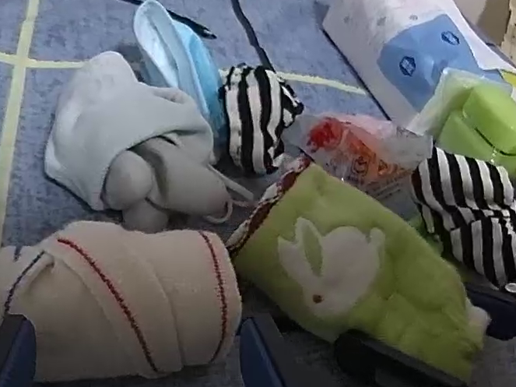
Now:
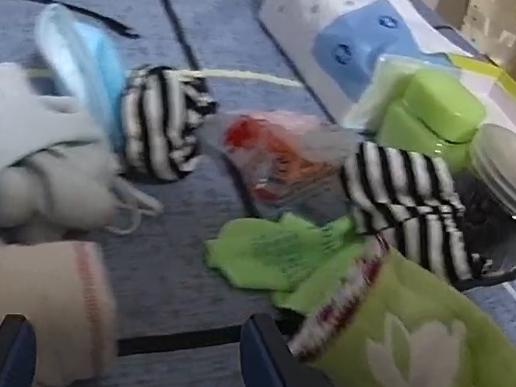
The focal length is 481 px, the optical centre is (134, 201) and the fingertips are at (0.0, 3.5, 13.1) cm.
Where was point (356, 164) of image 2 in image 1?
[428, 169]
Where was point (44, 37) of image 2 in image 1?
[139, 30]
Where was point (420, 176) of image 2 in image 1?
[486, 182]
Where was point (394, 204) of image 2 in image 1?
[461, 207]
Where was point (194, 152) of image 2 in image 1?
[280, 149]
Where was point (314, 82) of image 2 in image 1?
[378, 91]
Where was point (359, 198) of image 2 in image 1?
[430, 200]
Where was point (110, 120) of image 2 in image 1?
[209, 113]
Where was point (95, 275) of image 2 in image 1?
[223, 263]
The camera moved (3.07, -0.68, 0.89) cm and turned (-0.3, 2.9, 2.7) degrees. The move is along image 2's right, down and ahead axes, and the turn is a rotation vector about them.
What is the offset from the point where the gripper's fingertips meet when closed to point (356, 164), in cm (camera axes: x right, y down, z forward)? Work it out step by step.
In image 1: (428, 169)
Lens distortion: too large to triangulate
Estimated depth: about 18.7 cm
Right of the camera: about 9.3 cm
Down from the camera: about -1.5 cm
From the fingertips = (right, down, depth) - fingertips = (9.3, -1.5, 18.7) - (0.0, 3.5, 13.1) = (9.3, -5.0, 5.6) cm
Between the fingers? no
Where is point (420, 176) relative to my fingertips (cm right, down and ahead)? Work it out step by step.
In image 1: (486, 182)
Lens distortion: too large to triangulate
Estimated depth: about 17.1 cm
Right of the camera: about 11.7 cm
Down from the camera: about -1.0 cm
From the fingertips = (right, down, depth) - fingertips = (11.7, -1.0, 17.1) - (0.0, 3.5, 13.1) = (11.7, -4.5, 4.0) cm
Between the fingers? no
